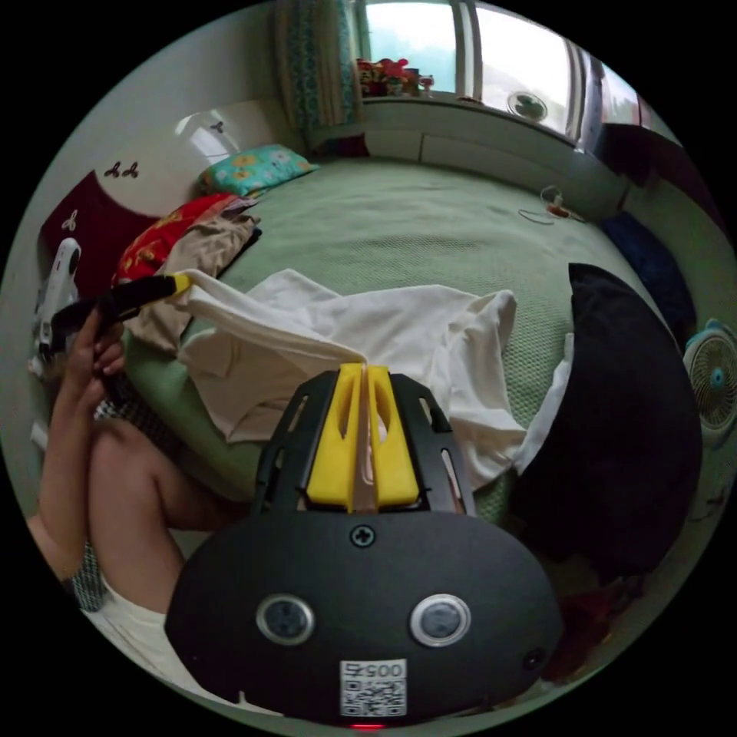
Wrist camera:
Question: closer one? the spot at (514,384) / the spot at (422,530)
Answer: spot at (422,530)

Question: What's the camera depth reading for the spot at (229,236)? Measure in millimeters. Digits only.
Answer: 361

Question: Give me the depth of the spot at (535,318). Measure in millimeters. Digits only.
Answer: 272

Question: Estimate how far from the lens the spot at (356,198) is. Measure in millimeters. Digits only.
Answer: 531

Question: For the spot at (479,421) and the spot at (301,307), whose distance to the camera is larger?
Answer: spot at (301,307)

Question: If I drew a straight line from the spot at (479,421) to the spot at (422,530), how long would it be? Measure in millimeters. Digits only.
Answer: 161

